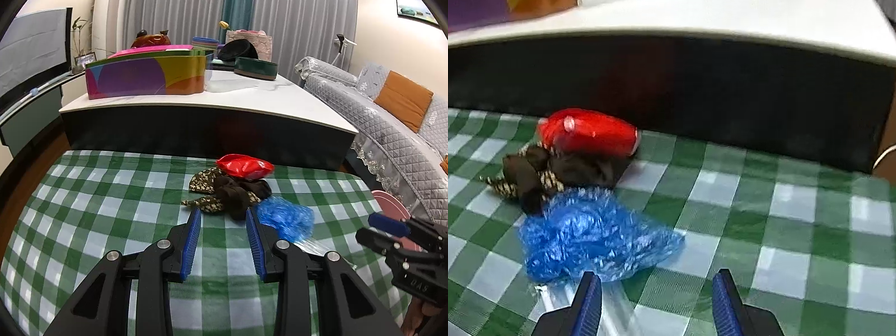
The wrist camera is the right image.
**depth of the rag @ (563, 172)
Use metres. Digits only.**
0.240

**Longest side of the blue bag @ (592, 236) — how long in metres? Digits only.**
0.098

